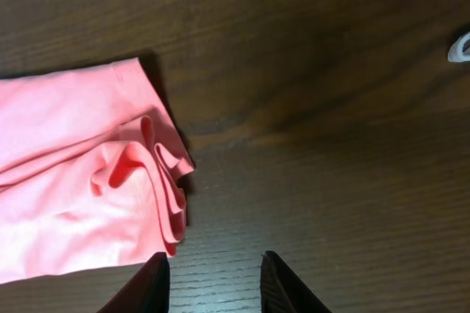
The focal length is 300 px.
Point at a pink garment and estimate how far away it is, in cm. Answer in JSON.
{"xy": [56, 160], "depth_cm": 21.6}
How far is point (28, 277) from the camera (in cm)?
23.4
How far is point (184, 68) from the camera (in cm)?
21.4
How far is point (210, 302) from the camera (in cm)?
20.9
